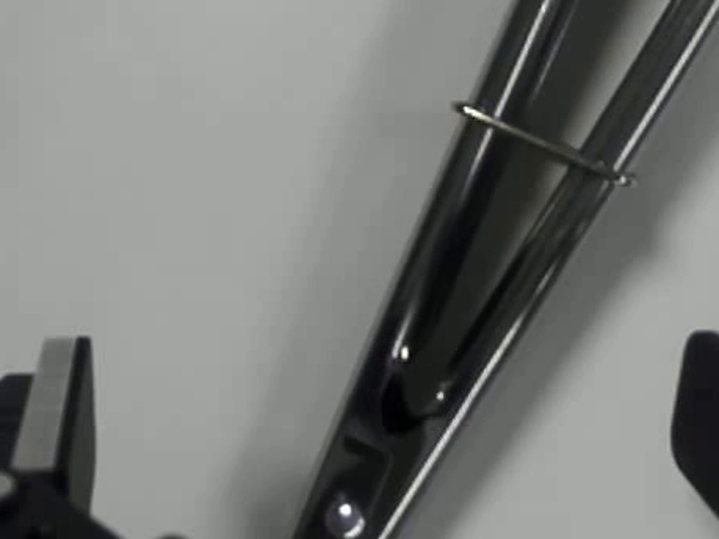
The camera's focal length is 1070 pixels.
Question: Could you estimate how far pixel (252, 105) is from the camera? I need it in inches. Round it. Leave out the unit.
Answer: 8

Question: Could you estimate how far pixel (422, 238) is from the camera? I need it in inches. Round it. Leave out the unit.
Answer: 7

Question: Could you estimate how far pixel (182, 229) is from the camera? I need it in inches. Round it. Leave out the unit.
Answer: 8

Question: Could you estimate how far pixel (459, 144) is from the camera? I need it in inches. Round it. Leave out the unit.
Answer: 7

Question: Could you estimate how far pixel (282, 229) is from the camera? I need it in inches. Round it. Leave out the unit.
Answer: 8

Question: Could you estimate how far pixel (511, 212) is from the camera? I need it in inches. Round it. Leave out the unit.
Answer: 7

